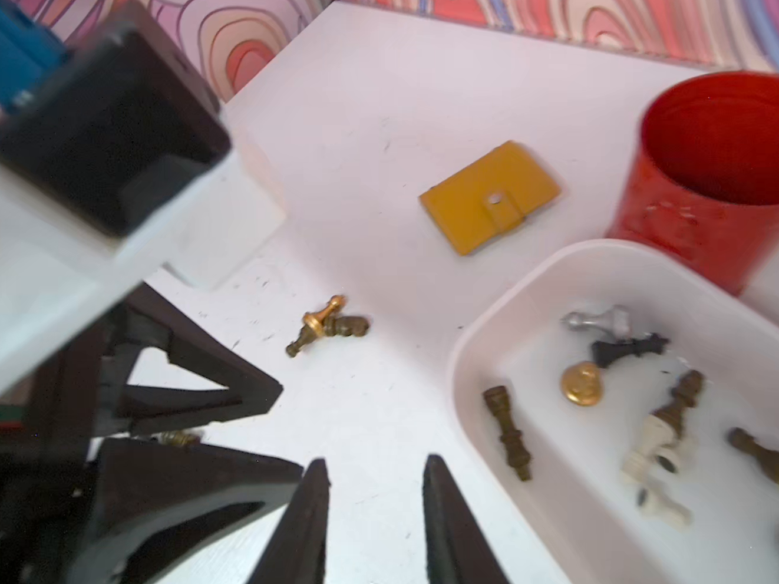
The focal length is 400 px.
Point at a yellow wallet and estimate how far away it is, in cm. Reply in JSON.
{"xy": [478, 204], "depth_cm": 36.9}
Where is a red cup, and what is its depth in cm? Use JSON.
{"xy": [749, 142], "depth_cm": 25.4}
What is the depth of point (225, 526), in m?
0.131
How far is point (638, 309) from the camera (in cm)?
27.9
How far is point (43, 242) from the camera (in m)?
0.071
